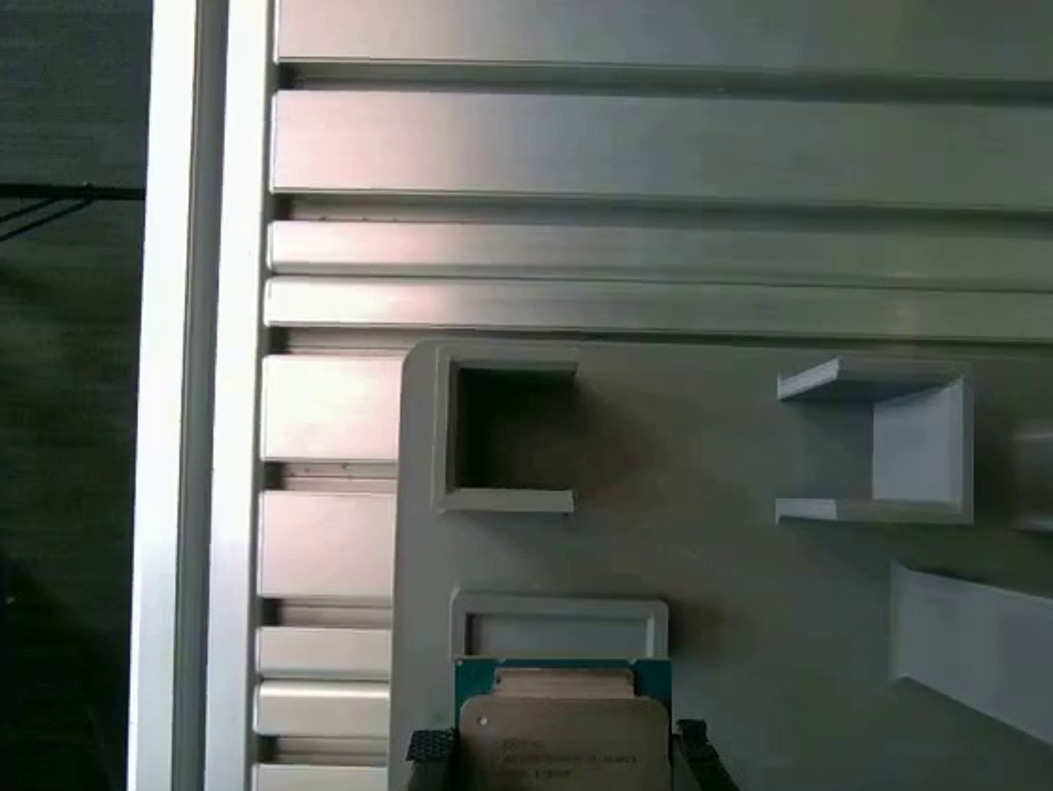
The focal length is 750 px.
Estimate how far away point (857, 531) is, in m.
0.212
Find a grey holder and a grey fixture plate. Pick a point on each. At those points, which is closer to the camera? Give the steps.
Grey holder: pixel (918, 435), depth ≈ 19.0 cm
Grey fixture plate: pixel (674, 444), depth ≈ 21.3 cm
Comparison: 19.0 < 21.3
Closer to the camera: grey holder
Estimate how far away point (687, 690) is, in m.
0.210
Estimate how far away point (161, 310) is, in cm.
22.0
